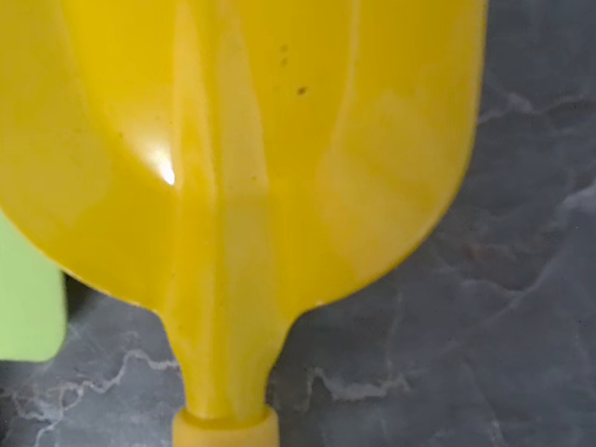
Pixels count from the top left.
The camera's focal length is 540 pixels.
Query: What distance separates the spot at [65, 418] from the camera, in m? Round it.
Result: 0.10
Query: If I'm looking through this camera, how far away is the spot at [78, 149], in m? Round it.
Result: 0.08
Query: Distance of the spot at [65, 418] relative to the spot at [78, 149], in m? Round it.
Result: 0.05
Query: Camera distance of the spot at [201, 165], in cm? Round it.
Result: 8
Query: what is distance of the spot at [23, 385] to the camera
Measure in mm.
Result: 103
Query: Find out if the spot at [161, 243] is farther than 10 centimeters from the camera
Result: No.
